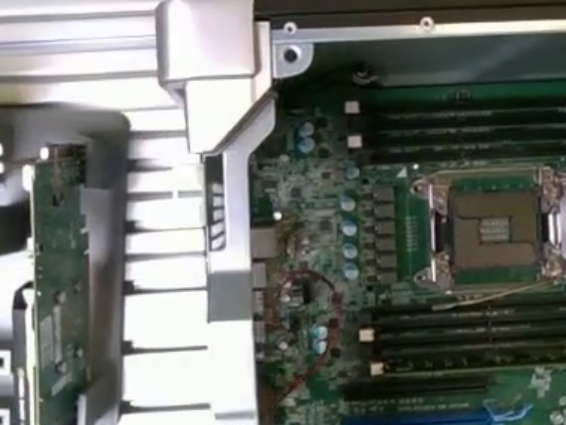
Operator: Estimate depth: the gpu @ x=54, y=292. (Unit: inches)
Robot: Approx. 12.3 inches
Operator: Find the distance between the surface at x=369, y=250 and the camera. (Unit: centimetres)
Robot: Approx. 36.5 centimetres
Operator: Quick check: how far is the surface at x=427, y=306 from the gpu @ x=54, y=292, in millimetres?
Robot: Approx. 214 millimetres
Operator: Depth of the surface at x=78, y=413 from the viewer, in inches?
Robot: Approx. 13.6 inches
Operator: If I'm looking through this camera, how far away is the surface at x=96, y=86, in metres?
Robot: Approx. 0.381 metres
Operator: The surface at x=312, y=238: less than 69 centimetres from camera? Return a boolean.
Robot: True
